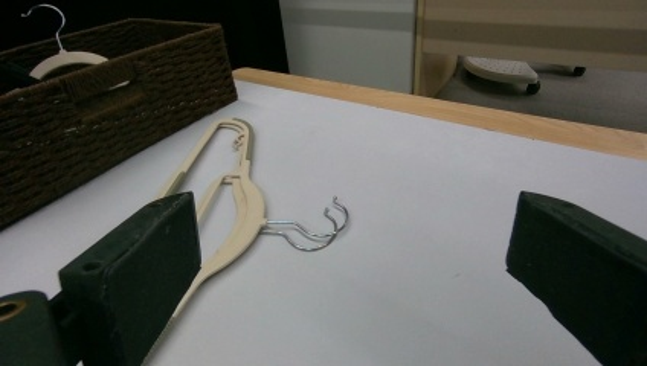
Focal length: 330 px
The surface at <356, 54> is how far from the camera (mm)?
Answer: Looks like 1597 millimeters.
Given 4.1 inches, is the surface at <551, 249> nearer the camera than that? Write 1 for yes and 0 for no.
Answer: 1
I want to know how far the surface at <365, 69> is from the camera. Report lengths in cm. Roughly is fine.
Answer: That's 162 centimeters.
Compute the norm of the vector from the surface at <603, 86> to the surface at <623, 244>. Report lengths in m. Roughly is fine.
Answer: I'd say 2.12 meters.
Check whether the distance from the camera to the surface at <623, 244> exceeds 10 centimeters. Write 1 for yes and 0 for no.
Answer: 0
